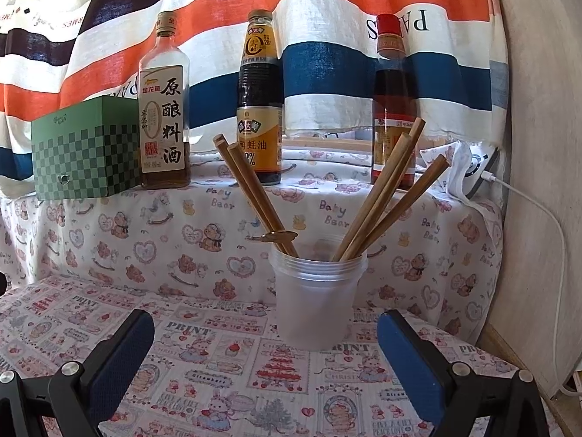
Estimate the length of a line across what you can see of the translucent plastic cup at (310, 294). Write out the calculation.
True size ≈ 7.8 cm
Opposite edges: (276, 299), (356, 289)
Size in the image = sqrt((356 - 276)^2 + (299 - 289)^2) = 81 px
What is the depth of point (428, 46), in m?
0.231
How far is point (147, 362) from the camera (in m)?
0.224
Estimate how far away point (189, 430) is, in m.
0.156
